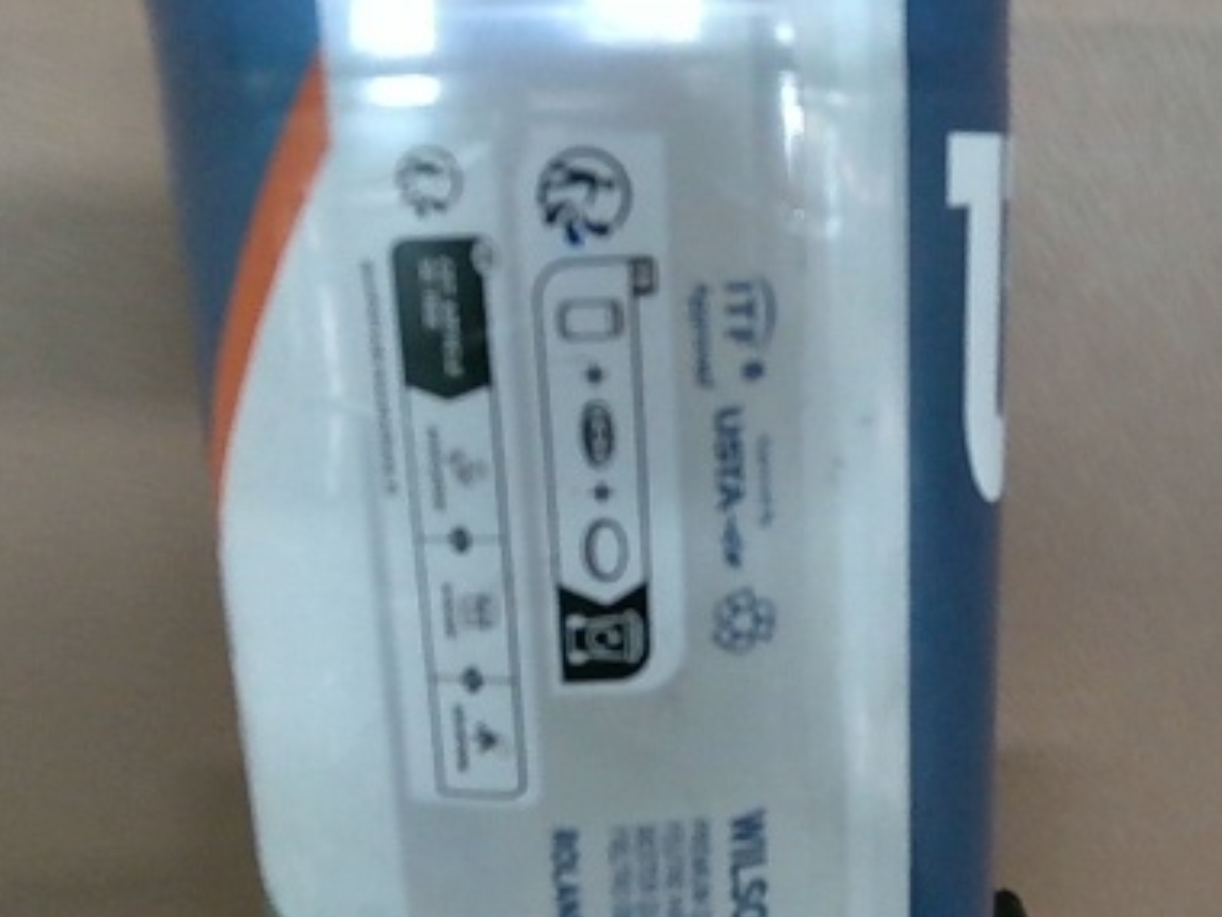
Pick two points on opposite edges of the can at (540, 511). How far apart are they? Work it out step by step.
Real size ~ 6.1 cm
Endpoints: (217, 511), (995, 511)
Apparent size = 995 - 217 = 778 px
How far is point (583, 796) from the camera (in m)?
0.089
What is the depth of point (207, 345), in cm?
9.3
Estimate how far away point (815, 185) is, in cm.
8.6
